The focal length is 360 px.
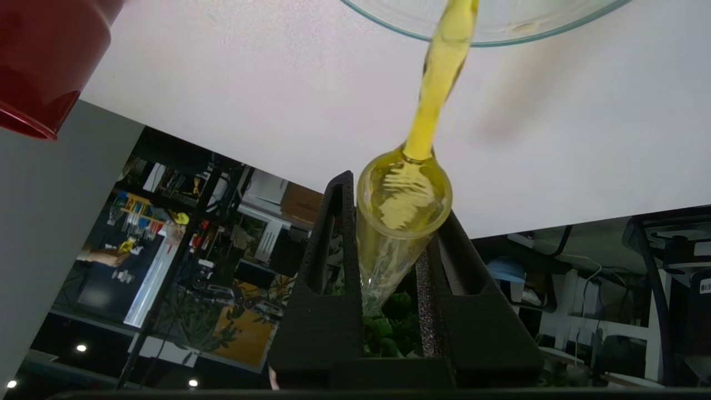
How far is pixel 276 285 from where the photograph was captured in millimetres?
2890

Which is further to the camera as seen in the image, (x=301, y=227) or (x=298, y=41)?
(x=301, y=227)

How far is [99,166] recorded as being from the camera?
0.724 metres

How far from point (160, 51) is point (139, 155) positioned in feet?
5.471

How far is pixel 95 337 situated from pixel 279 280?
181.4 centimetres

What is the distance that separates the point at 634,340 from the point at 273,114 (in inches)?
126.82

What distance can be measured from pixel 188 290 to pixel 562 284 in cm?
302.3

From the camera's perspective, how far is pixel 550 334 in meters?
2.929

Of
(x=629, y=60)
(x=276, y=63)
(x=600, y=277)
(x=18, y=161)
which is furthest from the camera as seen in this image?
(x=600, y=277)

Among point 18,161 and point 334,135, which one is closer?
point 334,135

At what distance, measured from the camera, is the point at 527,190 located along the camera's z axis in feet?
0.875

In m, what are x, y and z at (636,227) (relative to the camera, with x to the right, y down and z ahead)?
(0.218, 0.023, 0.272)

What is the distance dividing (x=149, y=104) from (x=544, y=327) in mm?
3401

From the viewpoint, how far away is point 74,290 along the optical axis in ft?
9.657

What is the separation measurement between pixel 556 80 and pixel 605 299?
10.811 ft

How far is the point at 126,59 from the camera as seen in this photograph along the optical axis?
28.9 centimetres

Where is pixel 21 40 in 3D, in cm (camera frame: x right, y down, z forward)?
(-14.2, -6.7, 15.3)

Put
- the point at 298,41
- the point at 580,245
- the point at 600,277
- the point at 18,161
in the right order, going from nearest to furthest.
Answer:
1. the point at 298,41
2. the point at 18,161
3. the point at 580,245
4. the point at 600,277

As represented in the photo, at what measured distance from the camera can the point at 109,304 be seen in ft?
9.806

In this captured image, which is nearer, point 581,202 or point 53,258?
point 581,202

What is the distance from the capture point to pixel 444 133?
22.9 centimetres

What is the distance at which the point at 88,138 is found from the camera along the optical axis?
65.1 centimetres

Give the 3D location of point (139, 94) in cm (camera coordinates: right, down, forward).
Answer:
(-21.1, -10.2, 35.3)
